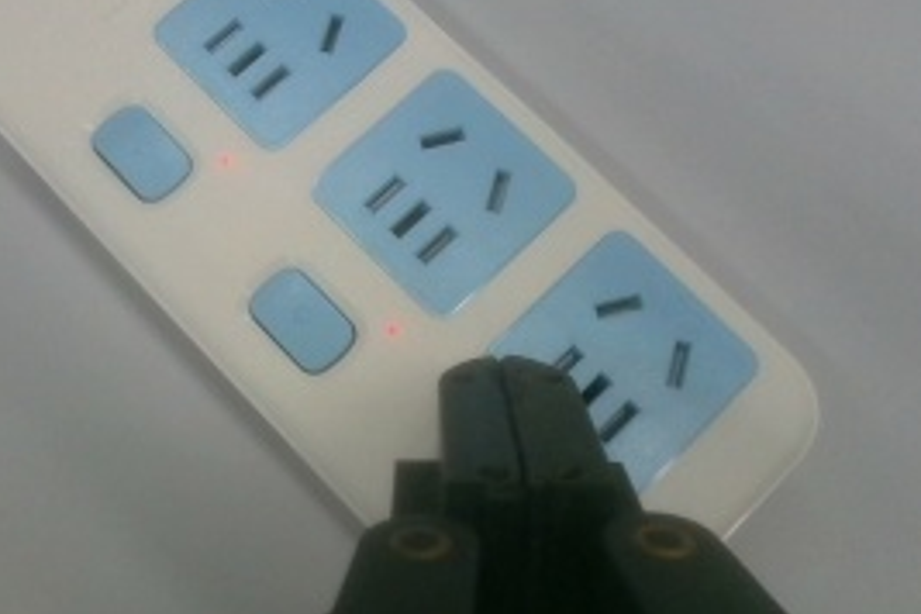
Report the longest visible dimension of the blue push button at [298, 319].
1.8 cm
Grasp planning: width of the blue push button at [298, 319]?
1.1 cm
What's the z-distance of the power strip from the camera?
12.9 cm
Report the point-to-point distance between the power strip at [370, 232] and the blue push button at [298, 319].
1.9 cm
